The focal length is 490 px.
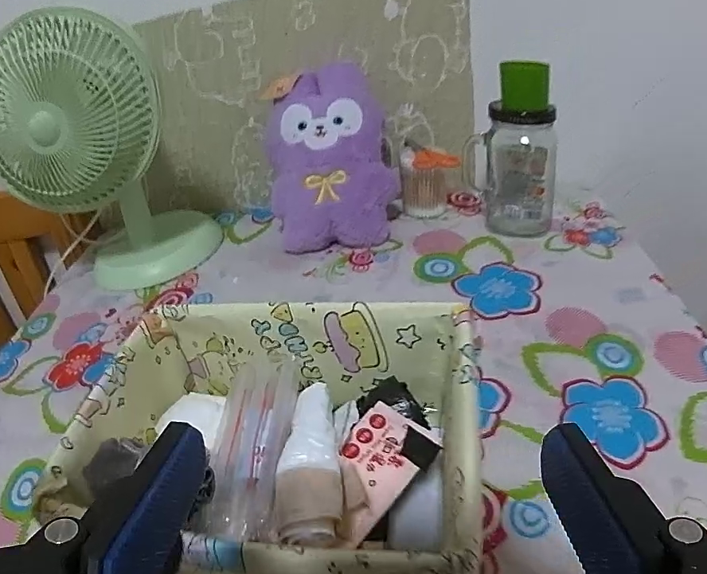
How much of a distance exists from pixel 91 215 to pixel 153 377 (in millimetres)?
487

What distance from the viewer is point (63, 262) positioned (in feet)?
2.199

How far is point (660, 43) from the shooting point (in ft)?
1.621

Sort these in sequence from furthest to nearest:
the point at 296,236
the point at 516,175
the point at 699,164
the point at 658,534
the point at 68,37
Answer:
the point at 699,164 > the point at 296,236 > the point at 516,175 > the point at 68,37 > the point at 658,534

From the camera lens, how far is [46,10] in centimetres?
32.1

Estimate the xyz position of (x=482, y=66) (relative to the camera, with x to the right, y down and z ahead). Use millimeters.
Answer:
(156, -271, 543)

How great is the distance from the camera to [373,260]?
0.500 metres

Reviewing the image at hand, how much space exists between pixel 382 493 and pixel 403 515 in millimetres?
22

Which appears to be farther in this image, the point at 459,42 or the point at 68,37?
the point at 459,42

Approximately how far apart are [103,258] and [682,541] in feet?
2.012

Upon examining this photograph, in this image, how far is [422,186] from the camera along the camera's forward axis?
54.6 cm

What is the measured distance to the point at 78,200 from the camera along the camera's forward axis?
0.437 metres

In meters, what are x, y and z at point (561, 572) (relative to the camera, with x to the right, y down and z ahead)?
(0.109, 0.151, 0.210)

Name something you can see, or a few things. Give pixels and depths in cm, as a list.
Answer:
- beige rolled cloth [309, 501]: 18.5 cm
- grey pouch [114, 462]: 19.2 cm
- yellow cartoon-print fabric basket [297, 314]: 27.6 cm
- pink-labelled packet [384, 454]: 22.8 cm
- purple plush toy [325, 159]: 49.9 cm
- green desk fan [66, 119]: 36.9 cm

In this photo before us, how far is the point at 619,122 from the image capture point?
22.09 inches

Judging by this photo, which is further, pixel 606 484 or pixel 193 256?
pixel 193 256

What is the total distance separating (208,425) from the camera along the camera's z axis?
0.251 m

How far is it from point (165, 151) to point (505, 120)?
44.1 cm
